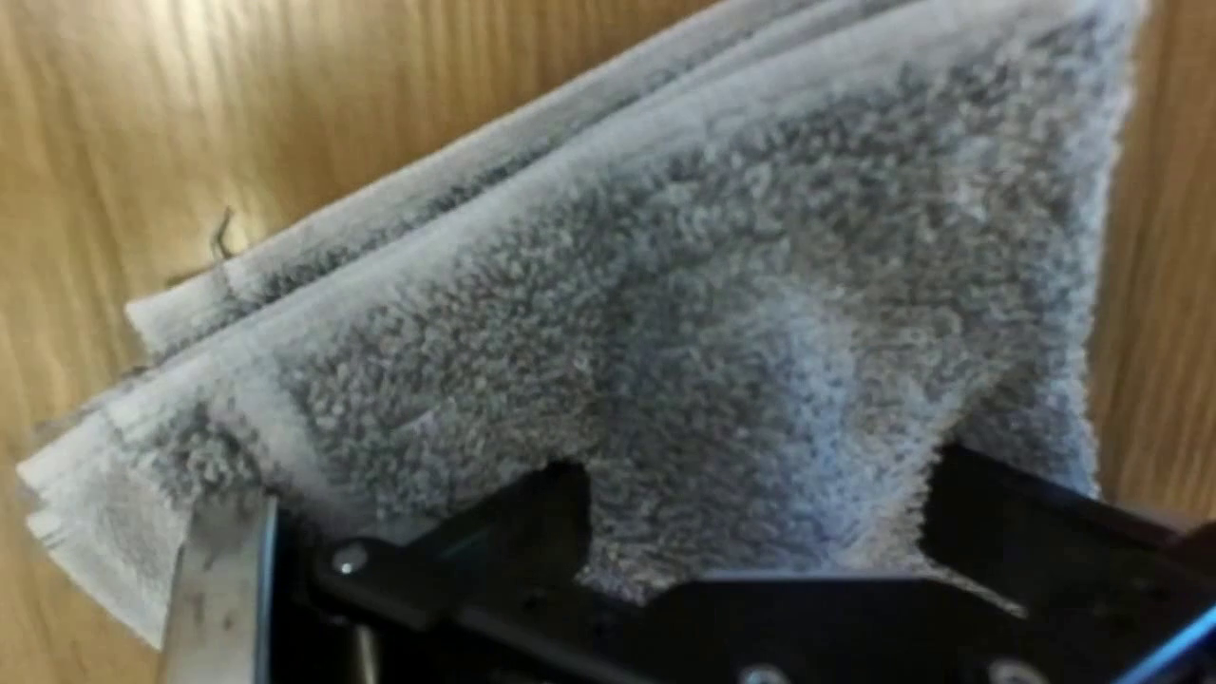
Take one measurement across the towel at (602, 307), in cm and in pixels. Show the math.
Real size ≈ 16.8 cm
Edges: (145, 350), (1099, 261)
Size in pixels = √((1099 − 145)² + (350 − 261)²) = 958 px
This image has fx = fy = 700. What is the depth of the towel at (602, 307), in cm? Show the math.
Depth = focal length × real size / size in pixels = 700 × 16.8 / 958 = 12.3 cm
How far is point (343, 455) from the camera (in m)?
0.125
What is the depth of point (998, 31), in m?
0.111
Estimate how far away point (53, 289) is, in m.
0.118
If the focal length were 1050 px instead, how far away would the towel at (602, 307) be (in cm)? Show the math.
Depth = focal length × real size / size in pixels = 1050 × 16.8 / 958 = 18.4 cm
